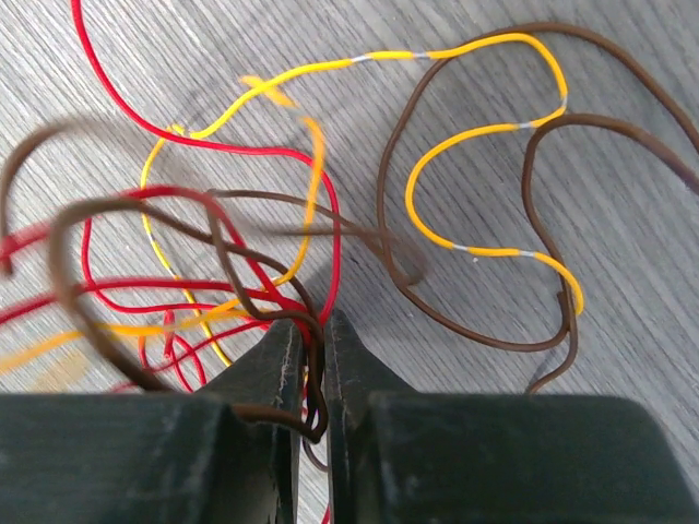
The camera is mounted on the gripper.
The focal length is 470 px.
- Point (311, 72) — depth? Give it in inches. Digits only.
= 4.8
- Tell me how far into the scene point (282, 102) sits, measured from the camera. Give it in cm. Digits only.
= 12.8
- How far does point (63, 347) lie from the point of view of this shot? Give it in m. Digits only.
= 0.191
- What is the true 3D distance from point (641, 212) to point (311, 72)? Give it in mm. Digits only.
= 89
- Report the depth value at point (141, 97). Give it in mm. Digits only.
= 137
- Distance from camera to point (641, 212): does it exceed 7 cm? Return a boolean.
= True
